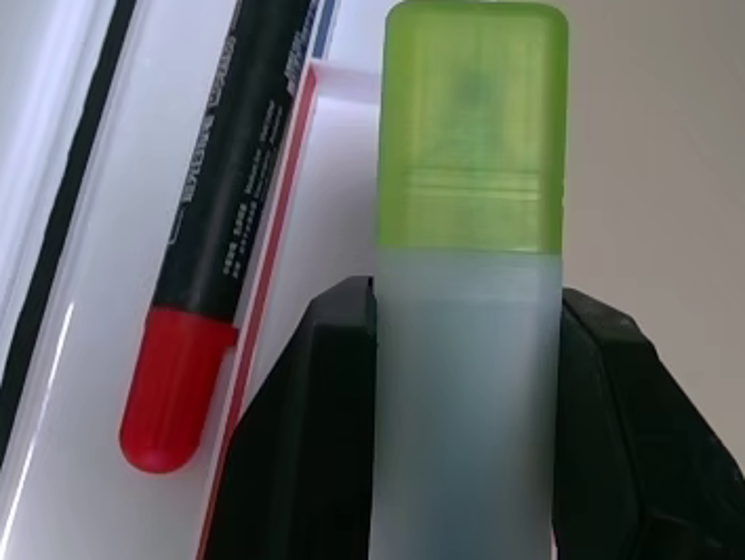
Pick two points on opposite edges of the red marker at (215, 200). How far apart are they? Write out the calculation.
Actual span ≈ 1.6 cm
Edges: (184, 193), (261, 212)
Apparent span = sqrt((261 - 184)^2 + (212 - 193)^2) = 79 px
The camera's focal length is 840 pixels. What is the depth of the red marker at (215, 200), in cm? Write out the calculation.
Depth = focal length * actual span / apparent span = 840 * 1.6 / 79 = 17.0 cm
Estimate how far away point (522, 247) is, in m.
0.106
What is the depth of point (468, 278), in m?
0.106
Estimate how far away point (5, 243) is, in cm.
17.5
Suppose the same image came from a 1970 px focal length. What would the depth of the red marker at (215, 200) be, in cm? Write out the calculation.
Depth = focal length * actual span / apparent span = 1970 * 1.6 / 79 = 39.9 cm
